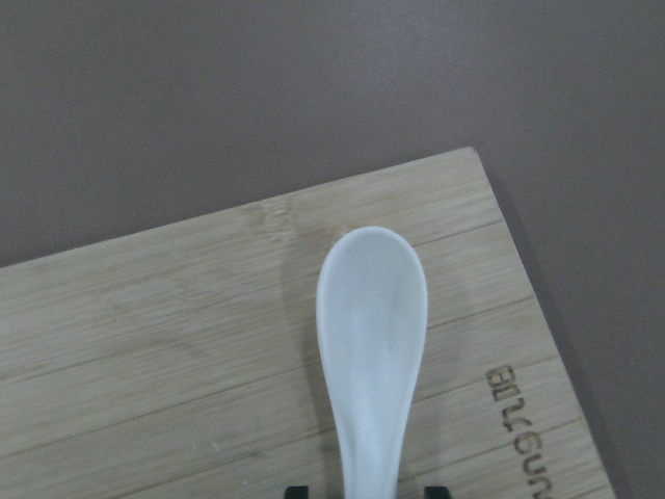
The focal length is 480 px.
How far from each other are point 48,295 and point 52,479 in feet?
0.203

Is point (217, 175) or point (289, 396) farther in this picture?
point (217, 175)

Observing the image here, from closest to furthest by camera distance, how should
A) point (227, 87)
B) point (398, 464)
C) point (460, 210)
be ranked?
1. point (398, 464)
2. point (460, 210)
3. point (227, 87)

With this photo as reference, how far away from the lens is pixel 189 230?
18.4 centimetres

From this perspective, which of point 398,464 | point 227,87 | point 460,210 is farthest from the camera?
point 227,87

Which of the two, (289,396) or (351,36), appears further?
(351,36)

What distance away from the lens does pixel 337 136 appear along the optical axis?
0.686 ft

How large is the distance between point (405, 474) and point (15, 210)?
180 millimetres

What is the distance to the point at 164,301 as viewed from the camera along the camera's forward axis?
17.7cm

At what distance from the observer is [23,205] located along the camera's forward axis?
193mm

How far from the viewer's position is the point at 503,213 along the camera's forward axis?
204 millimetres

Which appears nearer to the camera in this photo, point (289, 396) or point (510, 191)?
point (289, 396)

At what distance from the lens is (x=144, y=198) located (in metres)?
0.197

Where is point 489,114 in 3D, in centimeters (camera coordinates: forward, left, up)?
(21.6, -7.0, 6.2)

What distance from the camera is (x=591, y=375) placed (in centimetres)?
18.8

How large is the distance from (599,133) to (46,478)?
256 millimetres

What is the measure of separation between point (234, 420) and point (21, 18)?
20.2 cm

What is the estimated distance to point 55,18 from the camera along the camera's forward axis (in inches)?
8.55

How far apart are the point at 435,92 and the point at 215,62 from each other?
0.099 metres

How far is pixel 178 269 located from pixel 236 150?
0.058 metres

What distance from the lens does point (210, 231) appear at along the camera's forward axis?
0.605 ft

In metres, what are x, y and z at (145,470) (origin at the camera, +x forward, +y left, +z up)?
(0.161, 0.062, -0.073)

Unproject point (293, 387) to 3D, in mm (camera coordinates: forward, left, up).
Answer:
(171, 14, -48)
